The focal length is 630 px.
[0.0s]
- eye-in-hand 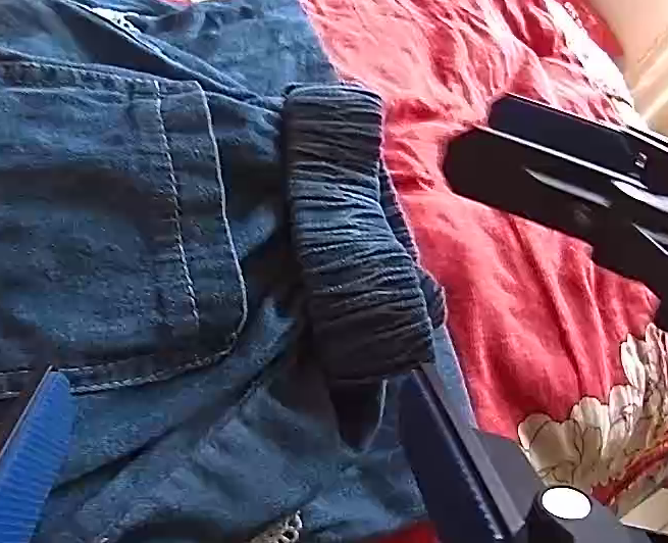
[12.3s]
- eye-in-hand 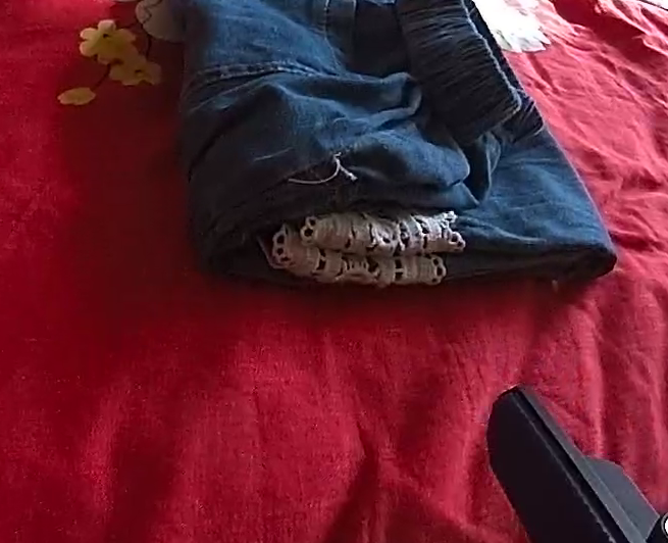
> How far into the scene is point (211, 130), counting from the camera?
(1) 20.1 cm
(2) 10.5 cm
(1) 20.1 cm
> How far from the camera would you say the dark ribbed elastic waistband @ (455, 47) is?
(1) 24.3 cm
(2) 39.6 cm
(1) 24.3 cm
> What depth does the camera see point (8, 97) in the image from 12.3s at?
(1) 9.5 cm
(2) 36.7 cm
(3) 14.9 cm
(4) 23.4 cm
(4) 23.4 cm
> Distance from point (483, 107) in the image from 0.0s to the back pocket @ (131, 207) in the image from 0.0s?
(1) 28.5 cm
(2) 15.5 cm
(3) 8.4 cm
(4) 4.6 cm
(1) 28.5 cm
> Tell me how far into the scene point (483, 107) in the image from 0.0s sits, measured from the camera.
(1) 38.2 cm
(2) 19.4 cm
(1) 38.2 cm
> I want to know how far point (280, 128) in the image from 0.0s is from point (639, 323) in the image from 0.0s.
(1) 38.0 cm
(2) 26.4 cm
(2) 26.4 cm
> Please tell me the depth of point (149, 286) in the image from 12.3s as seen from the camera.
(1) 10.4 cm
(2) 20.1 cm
(2) 20.1 cm
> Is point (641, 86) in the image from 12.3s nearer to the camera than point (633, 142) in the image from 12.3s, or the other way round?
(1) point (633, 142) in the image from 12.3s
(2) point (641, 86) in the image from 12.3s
(1) point (633, 142) in the image from 12.3s
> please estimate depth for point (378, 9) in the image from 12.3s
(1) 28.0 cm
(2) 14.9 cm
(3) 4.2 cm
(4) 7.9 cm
(1) 28.0 cm
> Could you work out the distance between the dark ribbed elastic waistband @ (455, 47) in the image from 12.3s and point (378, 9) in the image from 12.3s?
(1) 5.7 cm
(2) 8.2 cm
(1) 5.7 cm
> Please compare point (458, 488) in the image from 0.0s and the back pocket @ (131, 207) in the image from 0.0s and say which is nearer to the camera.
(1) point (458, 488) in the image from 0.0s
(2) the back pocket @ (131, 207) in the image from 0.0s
(1) point (458, 488) in the image from 0.0s
